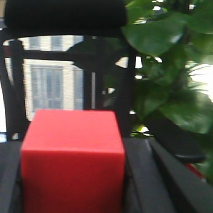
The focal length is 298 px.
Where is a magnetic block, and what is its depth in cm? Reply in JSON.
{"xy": [72, 170], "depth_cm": 8.6}
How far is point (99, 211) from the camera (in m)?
0.091
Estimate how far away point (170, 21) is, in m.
0.934
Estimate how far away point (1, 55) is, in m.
1.017
